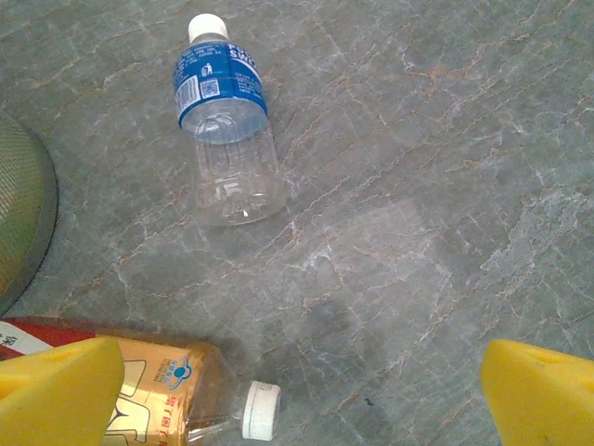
To slide the orange-labelled bottle at x=158, y=386 to the horizontal centre of the photo, which way should it move, left or right?
right
If horizontal pixel positions are counted from the image's right edge, is the orange-labelled bottle at x=158, y=386's value larger or smaller than the gripper's?
larger
If you push the blue-labelled bottle at x=227, y=139 sideways from its left side, as seen from the camera, does it move away from the gripper or toward the gripper?
toward the gripper
